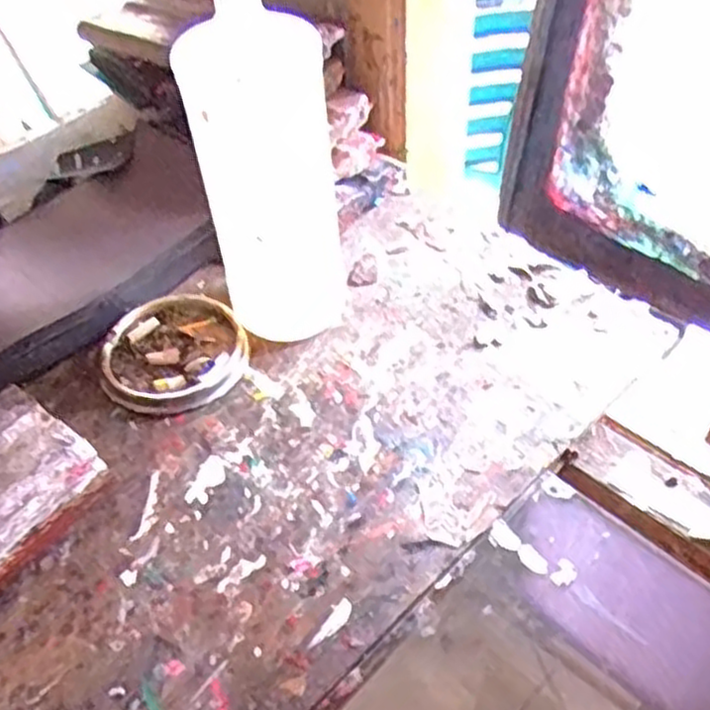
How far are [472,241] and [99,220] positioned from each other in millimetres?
288

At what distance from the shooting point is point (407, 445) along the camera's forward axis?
493mm

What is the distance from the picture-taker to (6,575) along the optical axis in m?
0.43

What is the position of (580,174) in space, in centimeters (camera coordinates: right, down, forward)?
(12.5, -9.9, 42.5)

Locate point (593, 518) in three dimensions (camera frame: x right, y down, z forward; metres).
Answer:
(0.140, 0.096, 0.449)

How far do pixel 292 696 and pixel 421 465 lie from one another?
156 mm

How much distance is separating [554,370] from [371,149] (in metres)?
0.24

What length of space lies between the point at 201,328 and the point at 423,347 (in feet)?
0.52

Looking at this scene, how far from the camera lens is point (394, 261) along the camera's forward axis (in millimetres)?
605

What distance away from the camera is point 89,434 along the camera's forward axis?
1.649ft

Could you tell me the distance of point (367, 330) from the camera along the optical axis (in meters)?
0.56

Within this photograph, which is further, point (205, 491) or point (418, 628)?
point (205, 491)

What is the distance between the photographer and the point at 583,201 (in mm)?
432

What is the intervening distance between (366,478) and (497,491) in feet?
0.26

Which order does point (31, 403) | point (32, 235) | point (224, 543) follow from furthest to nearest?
point (32, 235)
point (31, 403)
point (224, 543)

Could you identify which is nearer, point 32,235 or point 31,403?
point 31,403

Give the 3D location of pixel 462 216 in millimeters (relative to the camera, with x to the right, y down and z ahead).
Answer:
(92, -118, 656)

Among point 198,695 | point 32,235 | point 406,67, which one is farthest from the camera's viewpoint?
point 406,67

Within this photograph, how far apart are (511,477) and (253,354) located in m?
0.20

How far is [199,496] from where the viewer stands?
474 mm

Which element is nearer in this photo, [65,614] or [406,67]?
[65,614]

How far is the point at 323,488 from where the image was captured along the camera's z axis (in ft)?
1.56

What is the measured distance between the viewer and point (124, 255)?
575 mm
